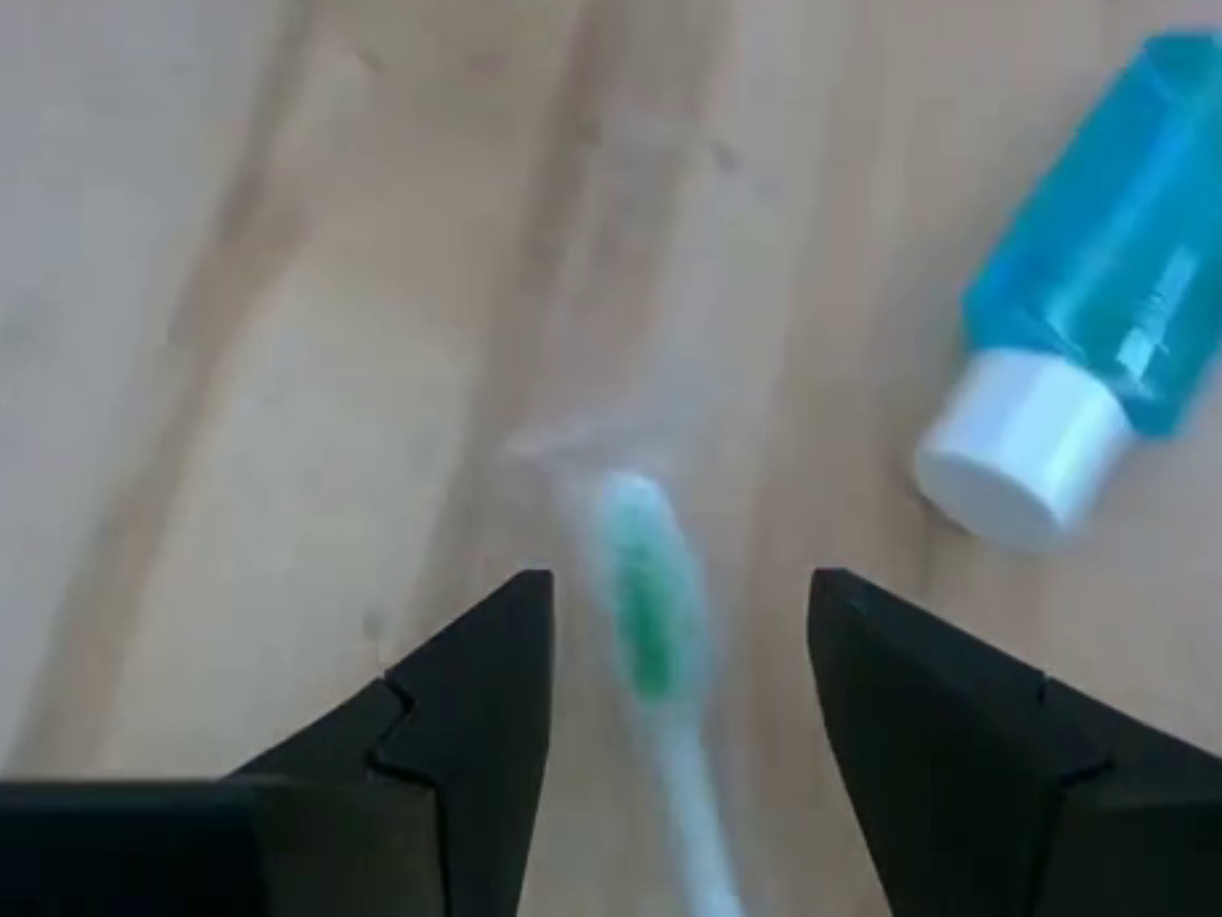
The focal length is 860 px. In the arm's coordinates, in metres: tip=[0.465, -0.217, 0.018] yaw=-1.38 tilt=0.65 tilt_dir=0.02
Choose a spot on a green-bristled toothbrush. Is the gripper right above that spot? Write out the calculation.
Green-bristled toothbrush: at (653, 658)
Spot straight below the gripper: (655, 609)
Gap right in the picture ~ 0.000 m
Gap up in the picture ~ -0.007 m
Picture right, in the arm's axes = (cos(yaw), sin(yaw)) = (cos(-1.38), sin(-1.38)) = (0.190, -0.982)
Picture up, in the arm's axes = (-sin(yaw), cos(yaw)) = (0.982, 0.190)
Move = gap right * picture right + gap up * picture up = 0.000 * (0.190, -0.982) + (-0.007) * (0.982, 0.190) = (-0.007, -0.001) m
Goal = tip + move = (0.465, -0.217) + (-0.007, -0.001) = (0.458, -0.218) m
Length of the move = sqrt((-0.007)**2 + (-0.001)**2) = 0.007 m
Lined up (within 0.02 m)? 0.007 < 0.02, so yes
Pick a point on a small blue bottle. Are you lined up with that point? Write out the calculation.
Small blue bottle: at (1135, 266)
Spot straight below the gripper: (655, 609)
Gap right in the picture ~ 0.065 m
Gap up in the picture ~ 0.046 m
Picture right, in the arm's axes = (cos(yaw), sin(yaw)) = (cos(-1.38), sin(-1.38)) = (0.190, -0.982)
Picture up, in the arm's axes = (-sin(yaw), cos(yaw)) = (0.982, 0.190)
Move = gap right * picture right + gap up * picture up = 0.065 * (0.190, -0.982) + 0.046 * (0.982, 0.190) = (0.058, -0.055) m
Goal = tip + move = (0.465, -0.217) + (0.058, -0.055) = (0.523, -0.272) m
Length of the move = sqrt(0.058**2 + (-0.055)**2) = 0.080 m
Lined up (within 0.02 m)? 0.080 >= 0.02, so no
